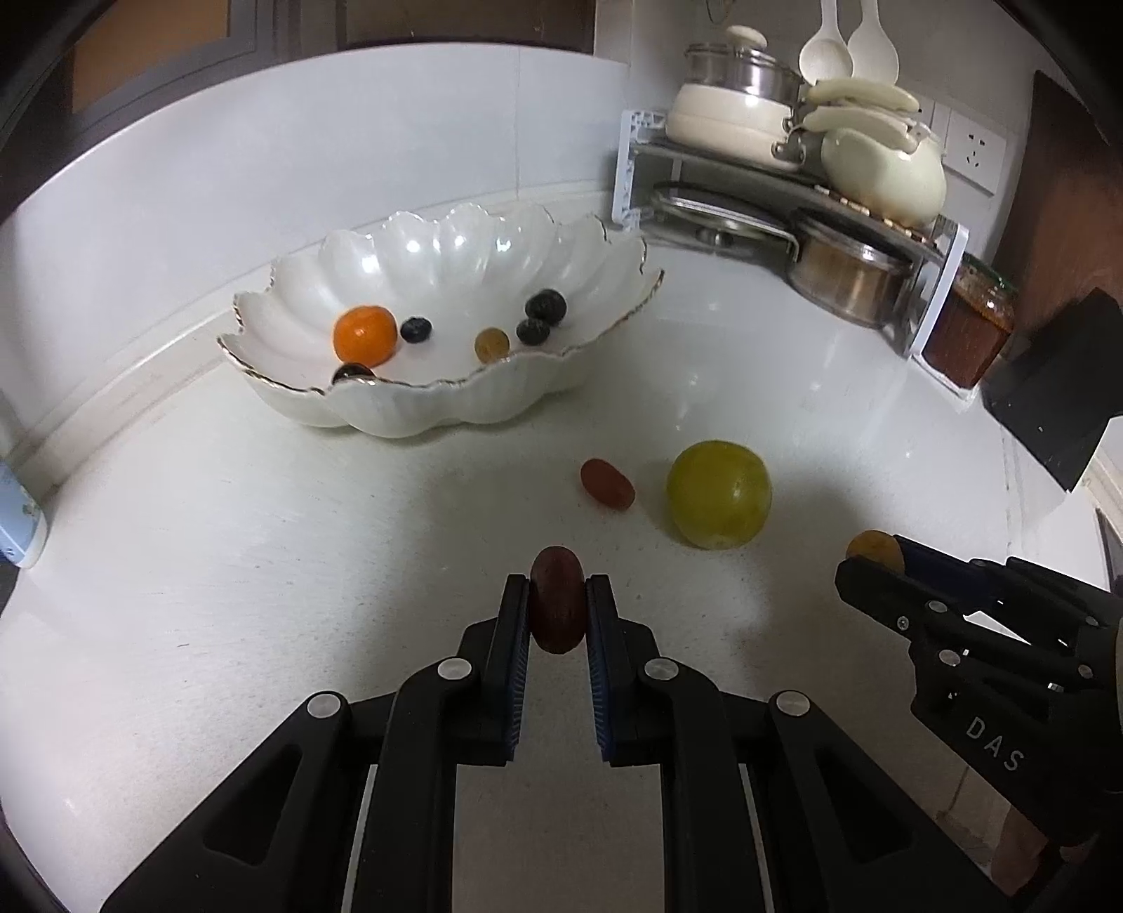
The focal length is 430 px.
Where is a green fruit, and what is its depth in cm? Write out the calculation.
Location: (718, 494)
Edge pixels: (718, 439), (718, 549)
Span in pixels = 549 - 439 = 110 px
Actual span ≈ 4.6 cm
Distance from the camera = focal length · actual span / span in pixels = 430 · 4.6 / 110 = 18.0 cm
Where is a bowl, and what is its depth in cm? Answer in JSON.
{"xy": [450, 401], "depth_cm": 17.7}
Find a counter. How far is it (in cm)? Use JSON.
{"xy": [211, 562], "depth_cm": 17.0}
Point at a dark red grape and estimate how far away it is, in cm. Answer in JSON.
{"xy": [556, 599], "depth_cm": 11.4}
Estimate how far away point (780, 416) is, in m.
0.259
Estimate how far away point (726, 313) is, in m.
0.354
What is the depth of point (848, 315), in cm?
37.8
